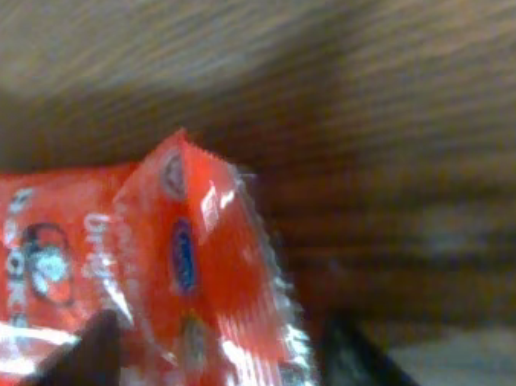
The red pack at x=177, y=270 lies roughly 2 cm from the fingertips.
